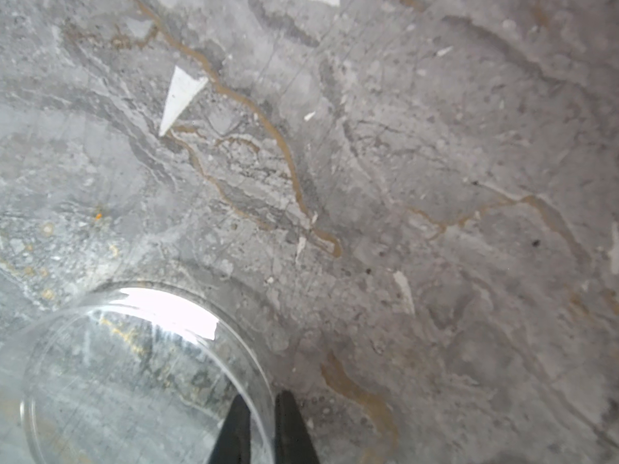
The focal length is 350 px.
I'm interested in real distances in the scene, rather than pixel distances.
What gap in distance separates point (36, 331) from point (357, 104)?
0.121m

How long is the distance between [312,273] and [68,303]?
7.8cm

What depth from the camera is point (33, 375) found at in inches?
4.15

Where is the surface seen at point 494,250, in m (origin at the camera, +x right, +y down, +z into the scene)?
(0.050, 0.004, 0.103)

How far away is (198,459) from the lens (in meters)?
0.111

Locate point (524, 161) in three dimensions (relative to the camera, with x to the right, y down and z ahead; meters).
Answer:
(0.056, -0.018, 0.100)

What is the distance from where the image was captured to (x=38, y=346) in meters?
0.104

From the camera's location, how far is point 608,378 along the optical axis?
11.0 cm

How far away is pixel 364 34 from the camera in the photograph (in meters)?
0.093

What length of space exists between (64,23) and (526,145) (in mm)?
133

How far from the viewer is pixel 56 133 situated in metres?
0.094

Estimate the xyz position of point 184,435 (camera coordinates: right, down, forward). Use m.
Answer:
(-0.041, 0.062, 0.110)

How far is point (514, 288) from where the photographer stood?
0.105m

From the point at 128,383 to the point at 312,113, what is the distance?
0.098 m

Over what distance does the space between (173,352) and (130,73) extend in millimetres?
80

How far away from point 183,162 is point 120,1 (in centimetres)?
4.6

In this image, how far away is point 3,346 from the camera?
0.104 meters

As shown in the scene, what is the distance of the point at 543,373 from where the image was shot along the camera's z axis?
0.358 feet
